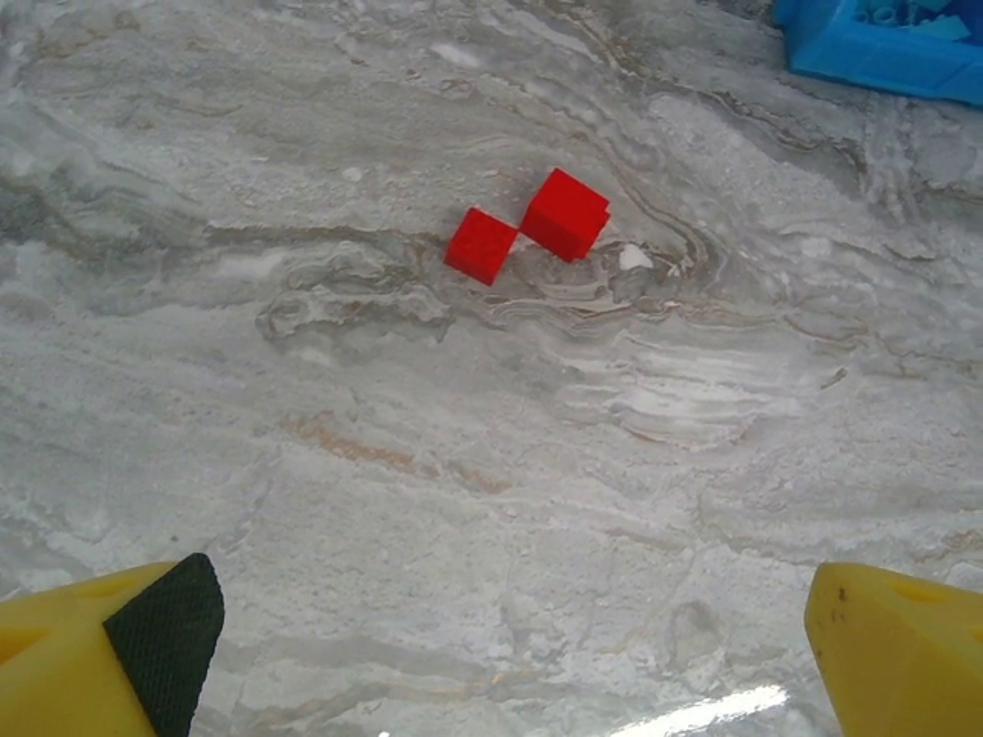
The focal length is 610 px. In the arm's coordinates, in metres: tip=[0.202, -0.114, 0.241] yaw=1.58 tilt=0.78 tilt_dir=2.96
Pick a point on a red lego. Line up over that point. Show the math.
Red lego: at (564, 221)
Going straight down, the gripper lands at: (427, 574)
Error right in the image ≈ 0.069 m
Error up in the image ≈ 0.189 m
Image right, in the arm's axes = (cos(yaw), sin(yaw)) = (cos(1.58), sin(1.58)) = (-0.009, 1.000)
Image up, in the arm's axes = (-sin(yaw), cos(yaw)) = (-1.000, -0.009)
Move = error right × image right + error up × image up = 0.069 × (-0.009, 1.000) + 0.189 × (-1.000, -0.009) = (-0.190, 0.067) m
Goal = tip + move = (0.202, -0.114) + (-0.190, 0.067) = (0.012, -0.047) m
Distance to move = √((-0.190)² + 0.067²) = 0.201 m
Lined up before moving (within 0.02 m)? 0.201 ≥ 0.02, so no
